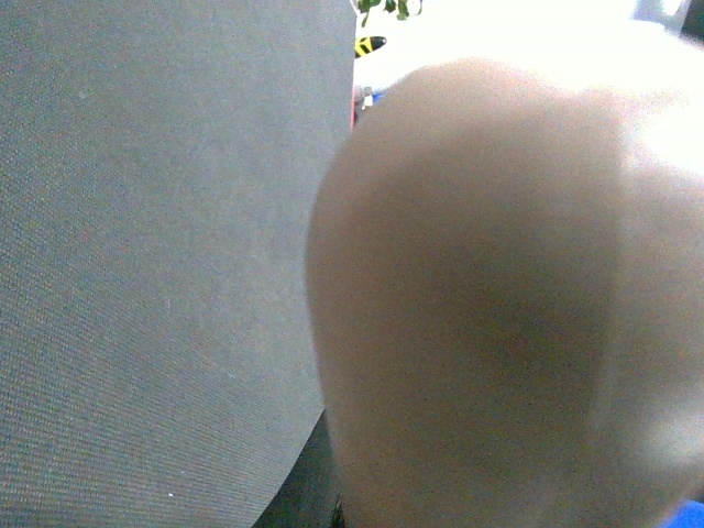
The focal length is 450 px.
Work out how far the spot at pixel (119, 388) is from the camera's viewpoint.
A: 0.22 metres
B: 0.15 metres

A

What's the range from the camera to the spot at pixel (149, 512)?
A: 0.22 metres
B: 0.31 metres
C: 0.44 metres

A

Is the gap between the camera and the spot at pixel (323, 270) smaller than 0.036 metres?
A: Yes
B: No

B

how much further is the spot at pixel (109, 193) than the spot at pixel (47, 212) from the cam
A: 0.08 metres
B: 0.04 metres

B

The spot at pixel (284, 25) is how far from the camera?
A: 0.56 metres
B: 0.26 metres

A

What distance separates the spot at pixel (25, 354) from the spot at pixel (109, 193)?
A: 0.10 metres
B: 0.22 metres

A

